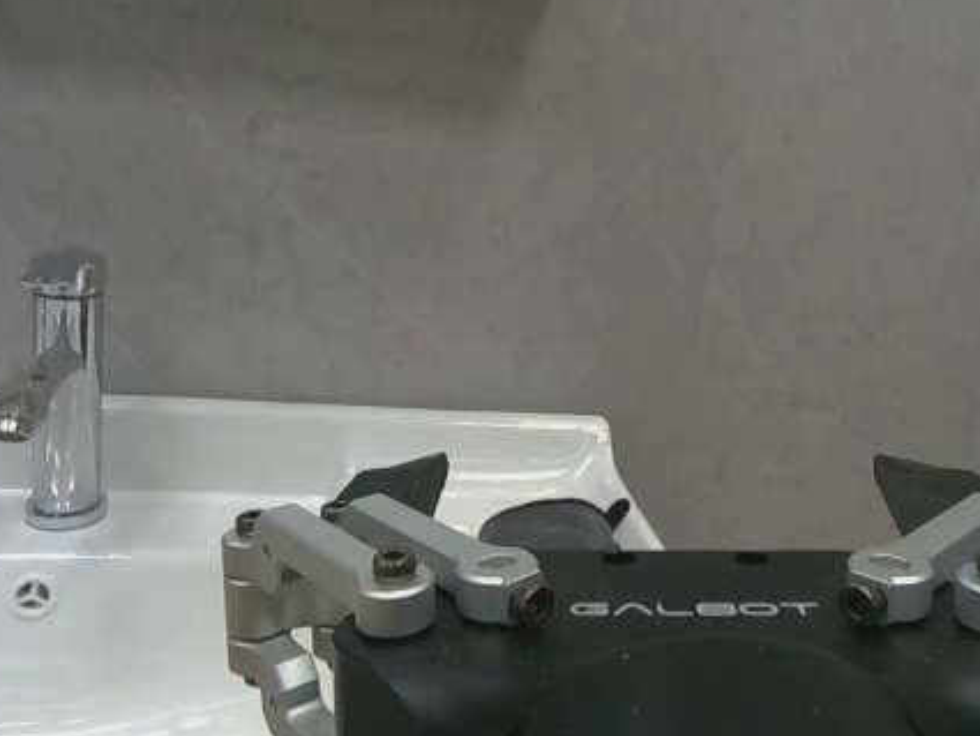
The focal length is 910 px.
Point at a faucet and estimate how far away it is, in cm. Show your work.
Pixel: (68, 372)
Edge pixels: (43, 252), (43, 529)
Size in pixels = 529 - 252 = 277 px
Real size ≈ 19.6 cm
Distance = focal length * real size / size in pixels = 910 * 19.6 / 277 = 64.4 cm
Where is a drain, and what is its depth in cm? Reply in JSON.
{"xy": [33, 603], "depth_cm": 58.3}
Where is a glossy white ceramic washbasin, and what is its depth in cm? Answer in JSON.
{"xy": [63, 674], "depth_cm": 58.3}
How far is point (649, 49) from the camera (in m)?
0.766
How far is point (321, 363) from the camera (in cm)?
73.7
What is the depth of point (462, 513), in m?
0.702
